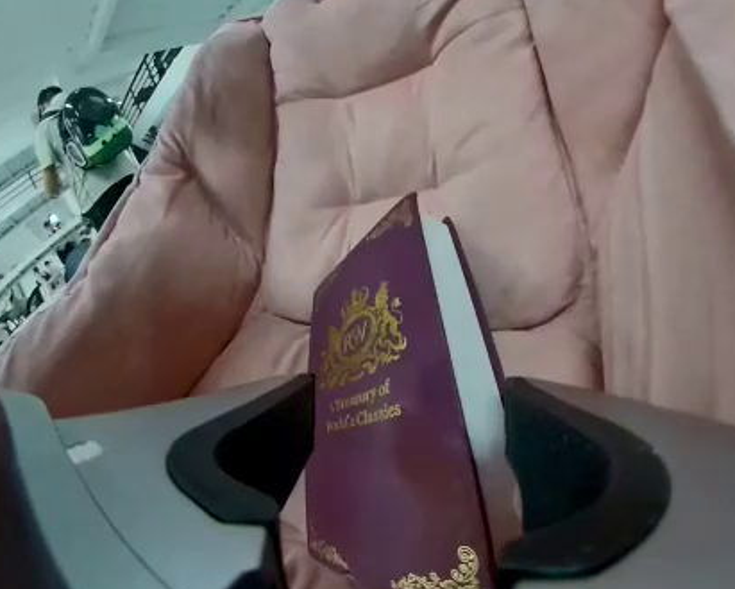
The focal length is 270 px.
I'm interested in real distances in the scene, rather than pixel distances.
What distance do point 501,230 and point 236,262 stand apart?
0.30 metres

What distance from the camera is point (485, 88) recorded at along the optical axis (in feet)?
0.58

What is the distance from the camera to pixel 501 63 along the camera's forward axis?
16.4 cm

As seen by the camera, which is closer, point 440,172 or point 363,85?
point 440,172

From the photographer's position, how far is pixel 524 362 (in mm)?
169

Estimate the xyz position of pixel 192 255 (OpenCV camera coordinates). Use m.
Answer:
(-0.200, -0.038, 0.286)

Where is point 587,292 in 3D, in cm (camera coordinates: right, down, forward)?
(15.2, 0.4, 15.4)

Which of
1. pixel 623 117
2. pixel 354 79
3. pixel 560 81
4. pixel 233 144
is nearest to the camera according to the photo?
pixel 623 117

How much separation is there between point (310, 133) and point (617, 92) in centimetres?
31.7

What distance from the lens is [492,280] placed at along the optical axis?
0.18m

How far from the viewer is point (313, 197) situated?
0.31 metres

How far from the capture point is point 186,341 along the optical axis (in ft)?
0.90

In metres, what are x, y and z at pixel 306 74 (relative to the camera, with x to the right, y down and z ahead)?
(-0.088, -0.276, 0.278)

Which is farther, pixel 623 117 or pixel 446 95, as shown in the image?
pixel 446 95

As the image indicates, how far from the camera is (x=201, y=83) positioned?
28.6 centimetres

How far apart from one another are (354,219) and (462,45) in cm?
21.5

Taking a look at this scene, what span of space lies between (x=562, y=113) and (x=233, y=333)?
39.4 cm

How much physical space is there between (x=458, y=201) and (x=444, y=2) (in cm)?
21.2

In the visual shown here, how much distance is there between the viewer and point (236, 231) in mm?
331

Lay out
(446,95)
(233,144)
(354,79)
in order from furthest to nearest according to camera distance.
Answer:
(233,144) → (354,79) → (446,95)

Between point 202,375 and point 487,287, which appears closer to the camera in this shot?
point 487,287

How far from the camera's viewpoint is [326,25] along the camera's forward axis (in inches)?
9.11

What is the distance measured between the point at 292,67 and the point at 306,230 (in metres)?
0.23
